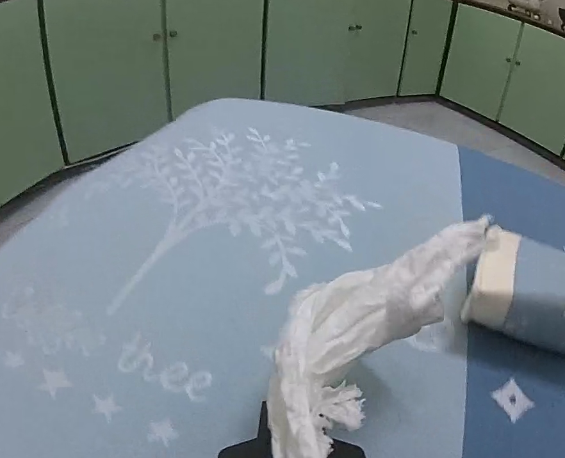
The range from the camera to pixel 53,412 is 13.0 cm.
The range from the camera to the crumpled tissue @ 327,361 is 10.3 cm.
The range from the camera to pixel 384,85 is 205.2 cm.
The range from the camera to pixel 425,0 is 187.9 cm.
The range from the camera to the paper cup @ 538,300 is 15.0 cm.
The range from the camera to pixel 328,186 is 28.1 cm.
